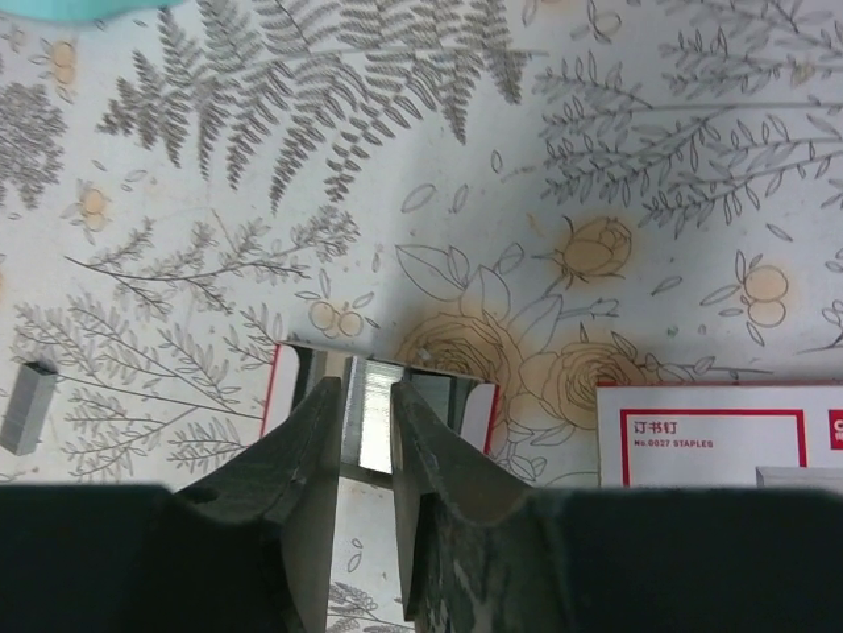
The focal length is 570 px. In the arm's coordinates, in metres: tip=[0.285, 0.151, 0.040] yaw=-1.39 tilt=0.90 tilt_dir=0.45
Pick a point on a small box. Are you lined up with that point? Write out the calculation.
Small box: at (755, 435)
Spot straight below the gripper: (401, 378)
Offset right in the image ≈ 0.097 m
Offset up in the image ≈ -0.011 m
Image right, in the arm's axes = (cos(yaw), sin(yaw)) = (cos(-1.39), sin(-1.39)) = (0.180, -0.984)
Image up, in the arm's axes = (-sin(yaw), cos(yaw)) = (0.984, 0.180)
Move = offset right · image right + offset up · image up = 0.097 · (0.180, -0.984) + (-0.011) · (0.984, 0.180) = (0.007, -0.097) m
Target = tip + move = (0.285, 0.151) + (0.007, -0.097) = (0.292, 0.054) m
Distance to move = √(0.007² + (-0.097)²) = 0.097 m
Lined up (within 0.02 m)? 0.097 ≥ 0.02, so no
